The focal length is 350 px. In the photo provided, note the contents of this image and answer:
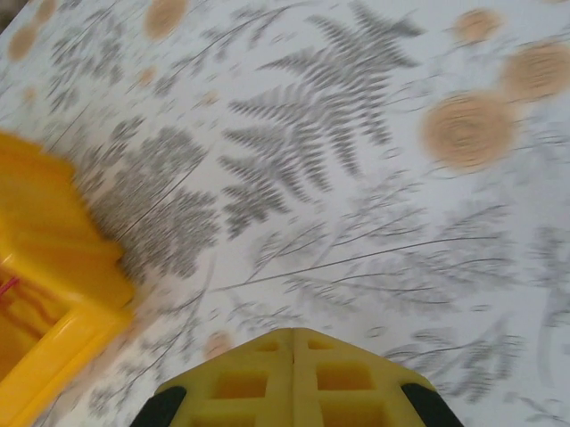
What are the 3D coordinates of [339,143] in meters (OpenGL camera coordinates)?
(0.030, 0.038, -0.192)

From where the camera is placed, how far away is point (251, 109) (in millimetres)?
219

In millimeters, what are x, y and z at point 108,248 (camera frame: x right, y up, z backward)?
(-112, -22, -220)

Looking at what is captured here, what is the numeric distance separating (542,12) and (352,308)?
0.17 m

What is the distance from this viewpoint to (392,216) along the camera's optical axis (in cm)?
17.3

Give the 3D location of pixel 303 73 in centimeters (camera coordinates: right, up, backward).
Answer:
(1.1, 8.5, -21.0)

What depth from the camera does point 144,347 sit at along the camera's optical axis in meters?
0.21

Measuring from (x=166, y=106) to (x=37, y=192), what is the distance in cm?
9.9

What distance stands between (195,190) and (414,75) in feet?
0.47

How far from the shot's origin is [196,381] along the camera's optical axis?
66 millimetres

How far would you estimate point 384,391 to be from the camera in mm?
61

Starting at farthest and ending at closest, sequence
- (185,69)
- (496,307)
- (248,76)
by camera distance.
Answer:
(185,69) → (248,76) → (496,307)

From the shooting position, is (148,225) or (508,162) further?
(148,225)

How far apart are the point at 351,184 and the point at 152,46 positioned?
0.20 metres

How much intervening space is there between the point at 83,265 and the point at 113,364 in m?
0.07

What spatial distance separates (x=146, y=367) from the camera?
0.694 ft

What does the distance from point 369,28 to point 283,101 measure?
0.210 feet

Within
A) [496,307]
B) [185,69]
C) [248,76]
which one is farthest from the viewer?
[185,69]

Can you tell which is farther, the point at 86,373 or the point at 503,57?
the point at 86,373

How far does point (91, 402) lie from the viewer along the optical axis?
0.22 m

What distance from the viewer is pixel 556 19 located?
162 mm

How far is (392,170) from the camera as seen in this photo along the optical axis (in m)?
0.18

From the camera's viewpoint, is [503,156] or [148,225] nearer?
[503,156]
